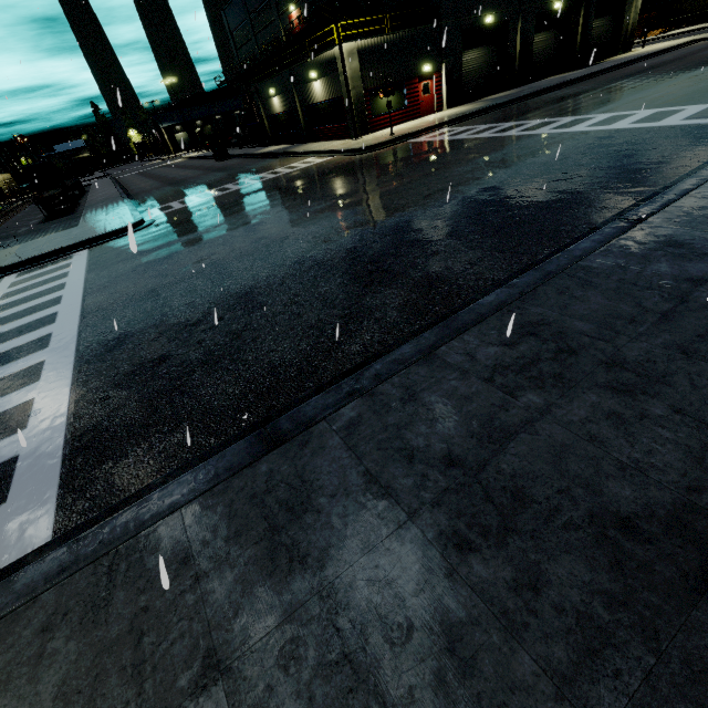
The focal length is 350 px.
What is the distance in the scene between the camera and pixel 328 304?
581 cm

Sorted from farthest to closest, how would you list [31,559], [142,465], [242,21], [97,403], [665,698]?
[242,21]
[97,403]
[142,465]
[31,559]
[665,698]

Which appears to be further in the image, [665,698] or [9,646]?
[9,646]

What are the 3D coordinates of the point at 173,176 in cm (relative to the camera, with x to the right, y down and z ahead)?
(-1744, -1712, 3412)

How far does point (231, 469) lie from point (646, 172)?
999 cm

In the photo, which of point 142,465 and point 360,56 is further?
point 360,56

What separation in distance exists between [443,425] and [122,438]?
3706mm

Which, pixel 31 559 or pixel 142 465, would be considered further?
pixel 142 465

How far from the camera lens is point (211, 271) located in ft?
27.8

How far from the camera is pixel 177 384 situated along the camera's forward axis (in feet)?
15.9

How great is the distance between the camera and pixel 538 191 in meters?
8.09

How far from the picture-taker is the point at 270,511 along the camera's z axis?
8.84 feet

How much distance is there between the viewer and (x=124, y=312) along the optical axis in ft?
24.6

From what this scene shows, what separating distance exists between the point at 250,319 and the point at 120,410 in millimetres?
2310

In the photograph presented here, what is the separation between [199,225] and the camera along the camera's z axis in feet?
43.0

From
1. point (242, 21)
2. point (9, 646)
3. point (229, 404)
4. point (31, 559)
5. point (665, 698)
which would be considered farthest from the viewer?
point (242, 21)

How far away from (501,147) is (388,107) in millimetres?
9673

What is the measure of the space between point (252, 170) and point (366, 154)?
29.9 ft

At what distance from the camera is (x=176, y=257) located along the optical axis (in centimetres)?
1018

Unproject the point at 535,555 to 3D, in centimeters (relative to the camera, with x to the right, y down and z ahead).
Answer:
(107, 119, 209)

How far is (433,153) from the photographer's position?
1482 centimetres

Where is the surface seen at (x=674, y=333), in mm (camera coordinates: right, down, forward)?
(2977, -190, 3291)

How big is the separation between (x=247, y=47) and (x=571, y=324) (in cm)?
6175
